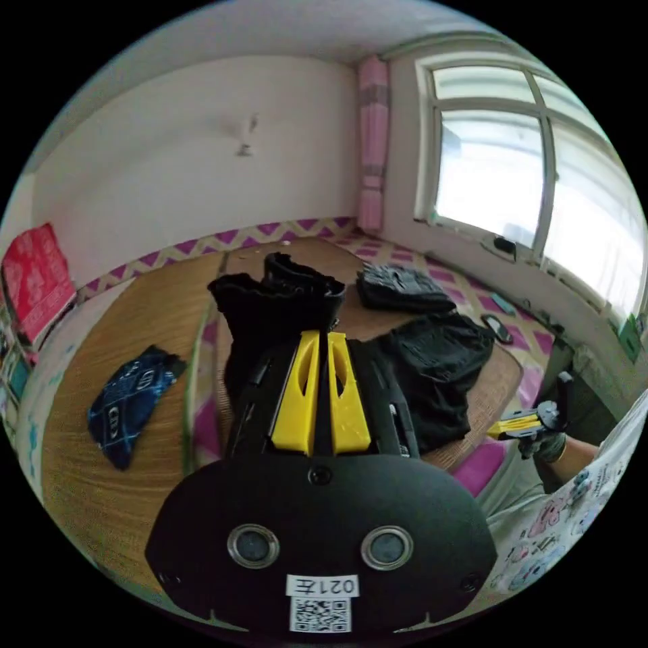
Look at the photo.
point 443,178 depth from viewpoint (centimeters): 119.5
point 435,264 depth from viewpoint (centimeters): 133.7
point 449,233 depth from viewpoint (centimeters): 124.2
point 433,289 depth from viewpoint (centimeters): 73.8
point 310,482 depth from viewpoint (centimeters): 4.4
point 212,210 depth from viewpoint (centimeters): 142.7
